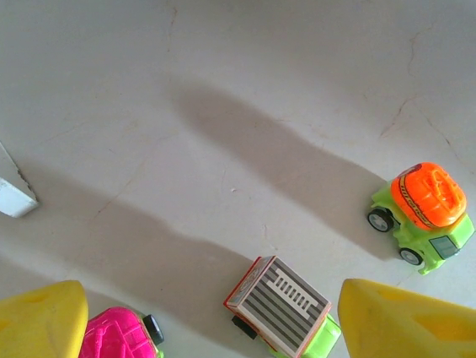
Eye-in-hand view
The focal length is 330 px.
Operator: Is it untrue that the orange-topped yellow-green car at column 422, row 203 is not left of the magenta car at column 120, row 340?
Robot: No
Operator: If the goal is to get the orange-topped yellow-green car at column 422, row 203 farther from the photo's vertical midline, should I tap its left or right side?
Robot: Left
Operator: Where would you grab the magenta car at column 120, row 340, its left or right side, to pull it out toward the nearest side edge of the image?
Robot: Left
